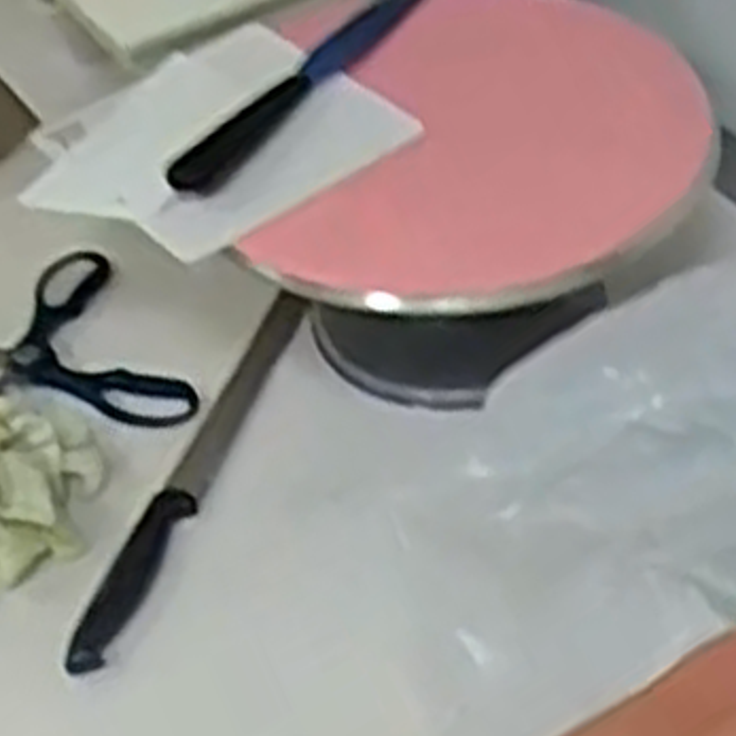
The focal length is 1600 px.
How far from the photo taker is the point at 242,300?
0.994 m

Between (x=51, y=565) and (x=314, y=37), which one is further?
(x=314, y=37)

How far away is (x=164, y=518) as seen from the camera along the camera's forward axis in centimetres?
86.7

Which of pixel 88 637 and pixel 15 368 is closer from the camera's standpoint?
pixel 88 637

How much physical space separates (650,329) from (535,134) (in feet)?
0.998

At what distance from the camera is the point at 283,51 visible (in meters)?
0.922

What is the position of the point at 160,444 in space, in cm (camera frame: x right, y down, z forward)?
(-11.7, 4.3, 90.4)

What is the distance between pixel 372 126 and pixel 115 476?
23.8 centimetres

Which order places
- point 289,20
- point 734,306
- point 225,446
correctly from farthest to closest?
point 289,20, point 225,446, point 734,306

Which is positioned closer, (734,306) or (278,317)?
(734,306)

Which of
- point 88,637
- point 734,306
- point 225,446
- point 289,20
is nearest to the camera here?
point 734,306

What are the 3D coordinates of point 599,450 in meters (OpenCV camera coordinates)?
(0.082, 0.029, 0.567)

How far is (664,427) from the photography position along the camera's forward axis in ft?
1.816

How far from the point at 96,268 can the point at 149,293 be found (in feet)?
0.139

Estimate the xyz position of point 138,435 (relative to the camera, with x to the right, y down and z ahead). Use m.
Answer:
(-0.129, 0.038, 0.910)

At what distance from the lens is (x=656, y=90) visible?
867 mm

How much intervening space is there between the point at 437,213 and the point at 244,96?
0.131 m

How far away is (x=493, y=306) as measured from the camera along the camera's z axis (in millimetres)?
791

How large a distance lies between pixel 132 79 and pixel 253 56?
0.074 meters

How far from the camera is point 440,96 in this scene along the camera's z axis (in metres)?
0.897

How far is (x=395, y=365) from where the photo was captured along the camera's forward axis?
0.940 meters

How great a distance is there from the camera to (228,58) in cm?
92.9
